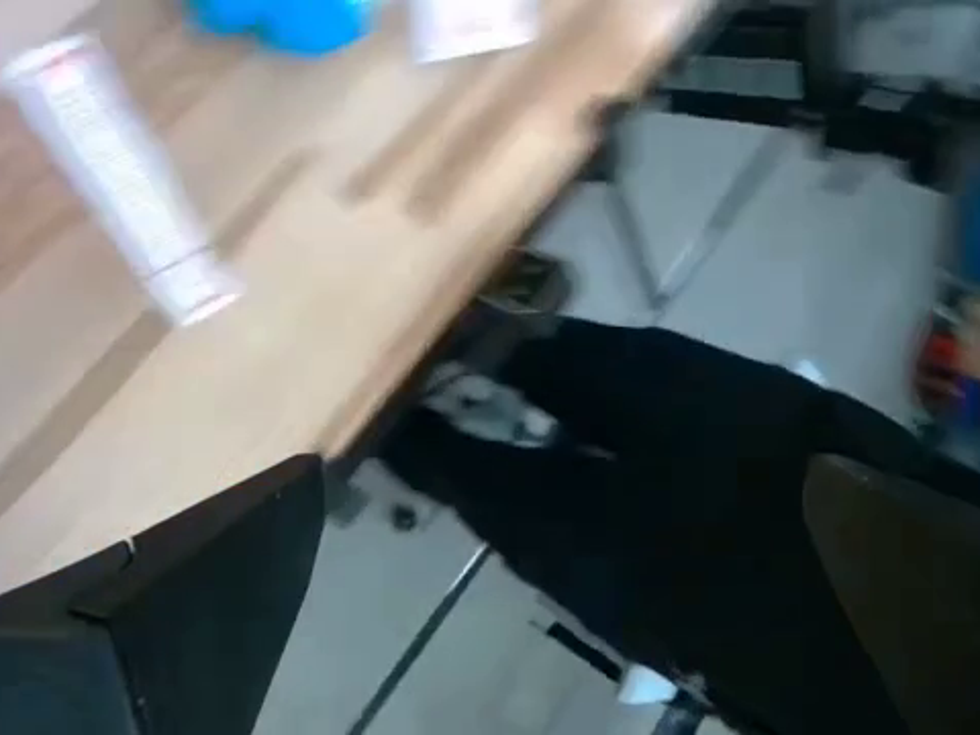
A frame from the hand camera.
My fingers reach the narrow pack once I move 13.4 centimetres to the left, 4.4 centimetres up and 12.0 centimetres forward.
